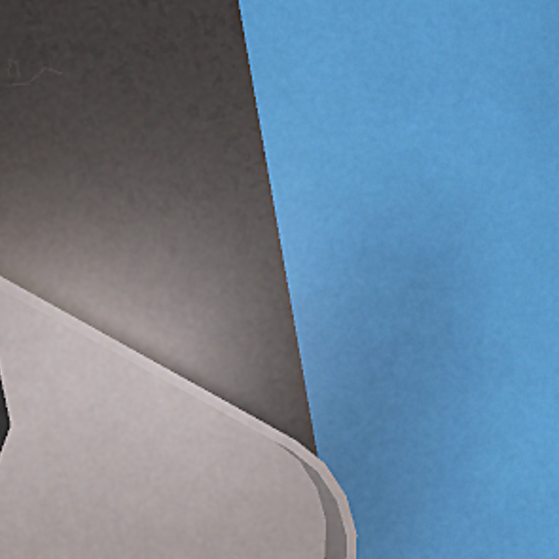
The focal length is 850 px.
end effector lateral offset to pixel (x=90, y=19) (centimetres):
6.4 to the left
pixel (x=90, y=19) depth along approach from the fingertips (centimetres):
15.0
